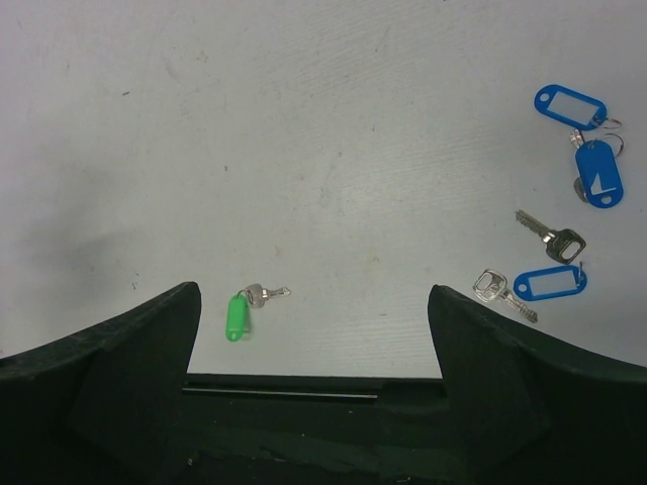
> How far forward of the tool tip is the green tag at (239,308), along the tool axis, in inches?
Roughly 5.2 in
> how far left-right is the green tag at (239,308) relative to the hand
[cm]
Left: 8.3 cm
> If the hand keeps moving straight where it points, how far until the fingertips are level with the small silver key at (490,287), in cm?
Roughly 9.3 cm
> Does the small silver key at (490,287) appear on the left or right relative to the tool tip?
Right
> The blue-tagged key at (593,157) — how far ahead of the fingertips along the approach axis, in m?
Roughly 0.142 m
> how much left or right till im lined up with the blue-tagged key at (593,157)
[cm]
Right: 19.5 cm
